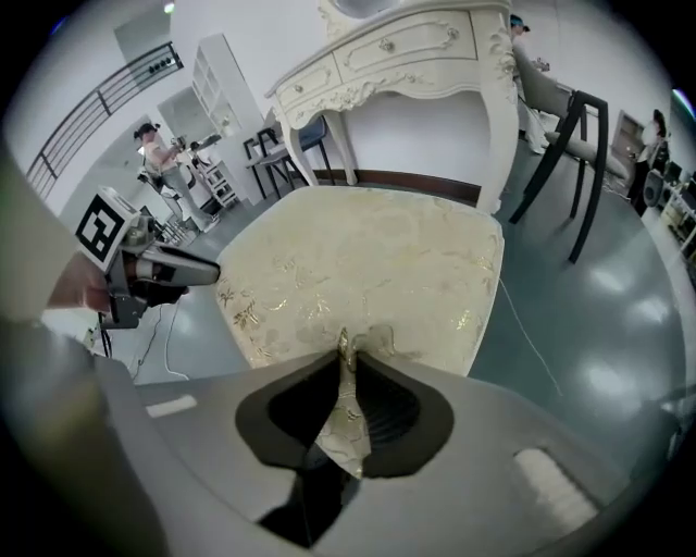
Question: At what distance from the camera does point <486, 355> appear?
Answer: roughly 0.432 m

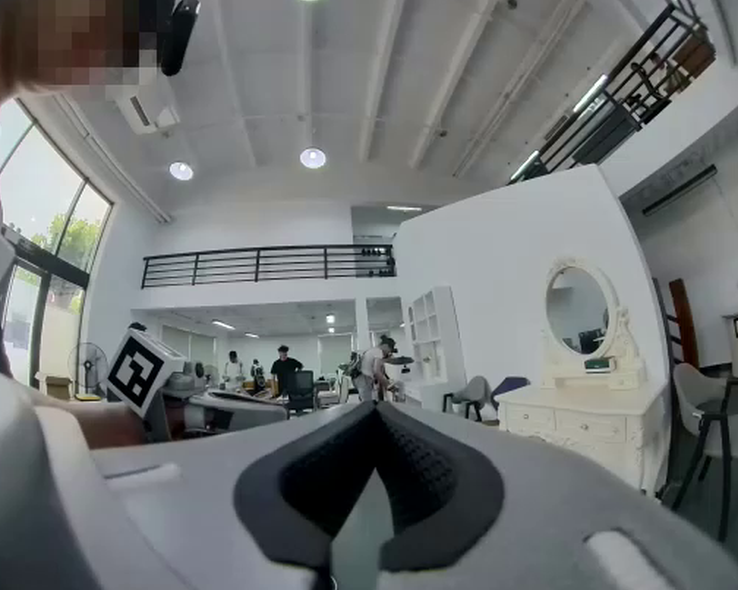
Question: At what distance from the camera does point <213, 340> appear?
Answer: roughly 5.268 m

